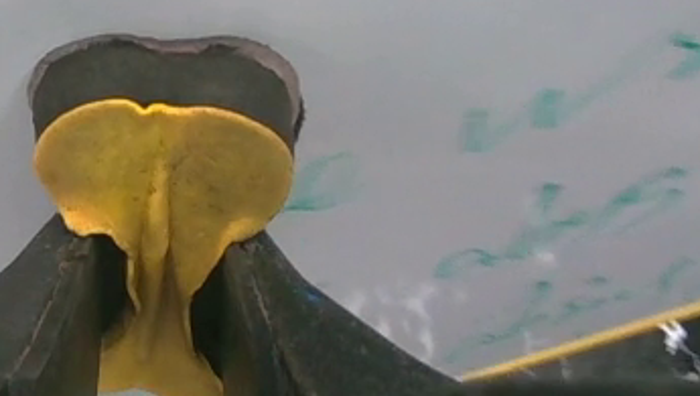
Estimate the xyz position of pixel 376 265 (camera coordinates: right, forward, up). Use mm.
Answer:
(5, 210, -15)

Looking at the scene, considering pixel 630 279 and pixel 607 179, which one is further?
pixel 630 279

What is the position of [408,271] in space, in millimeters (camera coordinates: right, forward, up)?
(13, 219, -17)

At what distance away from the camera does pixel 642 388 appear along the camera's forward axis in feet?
0.12

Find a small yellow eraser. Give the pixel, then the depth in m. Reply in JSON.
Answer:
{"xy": [165, 163], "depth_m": 0.119}

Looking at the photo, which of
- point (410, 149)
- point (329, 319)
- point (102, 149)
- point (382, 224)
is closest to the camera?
point (329, 319)

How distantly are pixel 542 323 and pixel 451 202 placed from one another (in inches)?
4.15

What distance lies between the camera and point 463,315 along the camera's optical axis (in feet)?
0.85

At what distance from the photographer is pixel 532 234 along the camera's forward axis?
0.22 meters

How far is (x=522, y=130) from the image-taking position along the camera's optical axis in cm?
17.3

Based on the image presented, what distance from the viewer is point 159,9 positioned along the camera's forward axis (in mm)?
115

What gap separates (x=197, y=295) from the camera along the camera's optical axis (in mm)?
128

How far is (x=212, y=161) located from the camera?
0.394ft

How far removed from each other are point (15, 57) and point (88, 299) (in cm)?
3.5

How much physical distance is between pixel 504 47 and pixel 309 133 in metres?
0.04

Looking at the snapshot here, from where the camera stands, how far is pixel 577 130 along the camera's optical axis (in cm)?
18.0

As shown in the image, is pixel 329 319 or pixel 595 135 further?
pixel 595 135
